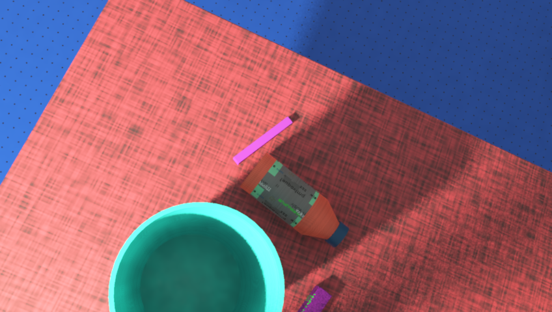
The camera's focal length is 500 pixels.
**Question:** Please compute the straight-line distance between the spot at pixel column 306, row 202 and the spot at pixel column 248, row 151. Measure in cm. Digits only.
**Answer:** 10

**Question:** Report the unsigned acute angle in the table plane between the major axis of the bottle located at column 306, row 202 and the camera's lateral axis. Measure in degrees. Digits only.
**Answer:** 37

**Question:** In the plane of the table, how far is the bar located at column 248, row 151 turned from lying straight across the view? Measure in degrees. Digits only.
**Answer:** 40

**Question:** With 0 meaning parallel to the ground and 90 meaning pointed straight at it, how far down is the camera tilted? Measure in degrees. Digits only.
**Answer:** 73

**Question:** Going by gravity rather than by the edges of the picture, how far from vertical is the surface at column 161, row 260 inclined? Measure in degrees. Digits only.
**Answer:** 90

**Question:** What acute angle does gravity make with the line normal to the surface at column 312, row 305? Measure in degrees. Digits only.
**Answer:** 0

